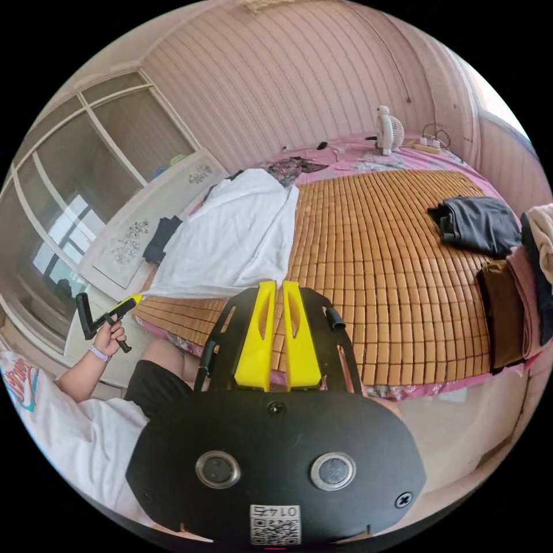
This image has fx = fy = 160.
Is pixel x=387, y=343 farther from the camera than pixel x=200, y=307, or is it the other way around?
[A] pixel x=200, y=307
[B] pixel x=387, y=343

[A] pixel x=200, y=307

Is pixel x=155, y=352 farther from the camera than pixel x=303, y=190, or is it the other way around?
[A] pixel x=155, y=352
[B] pixel x=303, y=190

[B] pixel x=303, y=190

Is pixel x=372, y=390 farther from the camera than pixel x=180, y=180, or is it the other way around?
[A] pixel x=180, y=180
[B] pixel x=372, y=390

[A] pixel x=180, y=180

the depth at pixel x=204, y=195?
[A] 1.434 m
[B] 0.450 m
[C] 0.803 m

[A] 1.434 m

Based on this photo, what's the distance between pixel x=200, y=307 and pixel x=387, y=343?
[A] 0.530 m
[B] 0.884 m

[A] 0.530 m

